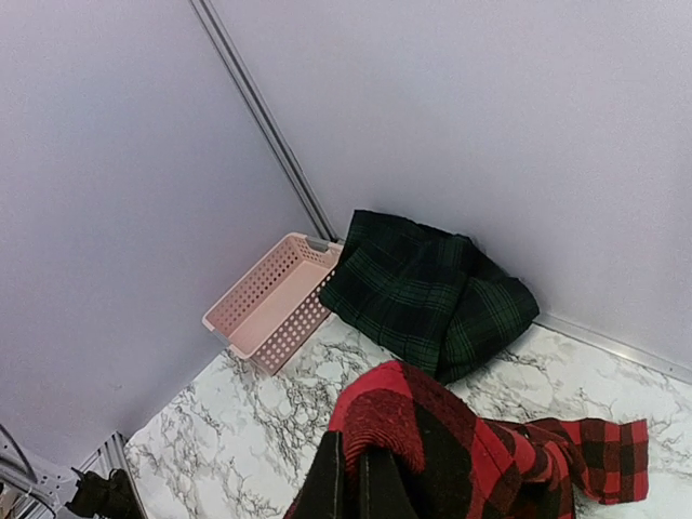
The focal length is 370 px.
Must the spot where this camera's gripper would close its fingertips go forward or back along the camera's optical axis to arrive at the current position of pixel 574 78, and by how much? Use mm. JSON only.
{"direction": "forward", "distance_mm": 186}

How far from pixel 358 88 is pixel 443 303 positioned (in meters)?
0.34

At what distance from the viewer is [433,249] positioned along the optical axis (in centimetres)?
55.2

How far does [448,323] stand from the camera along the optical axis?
0.49 meters

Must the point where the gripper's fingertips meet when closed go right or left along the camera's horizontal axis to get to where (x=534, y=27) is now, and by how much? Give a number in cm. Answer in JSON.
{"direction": "right", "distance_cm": 18.6}

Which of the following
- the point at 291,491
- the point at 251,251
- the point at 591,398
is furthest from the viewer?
the point at 251,251

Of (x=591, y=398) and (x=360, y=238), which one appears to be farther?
(x=360, y=238)

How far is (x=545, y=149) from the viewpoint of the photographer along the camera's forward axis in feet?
1.19

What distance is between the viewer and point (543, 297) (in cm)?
52.0

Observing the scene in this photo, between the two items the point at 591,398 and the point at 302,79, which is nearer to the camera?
the point at 591,398

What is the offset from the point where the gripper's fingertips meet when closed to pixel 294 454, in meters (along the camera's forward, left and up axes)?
(0.440, 0.068, -0.262)

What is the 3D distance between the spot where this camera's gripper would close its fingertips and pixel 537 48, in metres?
0.37

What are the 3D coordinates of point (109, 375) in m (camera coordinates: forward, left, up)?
(0.693, 0.504, -0.264)

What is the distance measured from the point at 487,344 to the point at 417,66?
1.212 ft

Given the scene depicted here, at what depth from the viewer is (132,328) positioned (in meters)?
0.71

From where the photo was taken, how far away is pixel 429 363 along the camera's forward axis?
47.0 centimetres

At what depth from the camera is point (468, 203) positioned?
0.52 m

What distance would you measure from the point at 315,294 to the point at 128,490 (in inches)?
22.23

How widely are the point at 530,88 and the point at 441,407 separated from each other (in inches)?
14.20

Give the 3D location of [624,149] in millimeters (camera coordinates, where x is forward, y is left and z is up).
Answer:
(284, -286, 106)

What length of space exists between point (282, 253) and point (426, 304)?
0.45m

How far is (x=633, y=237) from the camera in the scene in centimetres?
33.3

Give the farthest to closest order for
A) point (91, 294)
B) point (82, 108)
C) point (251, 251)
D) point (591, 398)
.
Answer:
point (251, 251) → point (91, 294) → point (82, 108) → point (591, 398)

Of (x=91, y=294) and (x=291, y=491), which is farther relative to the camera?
(x=91, y=294)

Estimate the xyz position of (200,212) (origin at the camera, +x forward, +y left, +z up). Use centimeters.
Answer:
(75.2, 28.9, 9.3)

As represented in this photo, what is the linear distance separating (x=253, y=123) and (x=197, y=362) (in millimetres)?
558

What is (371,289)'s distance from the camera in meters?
0.61
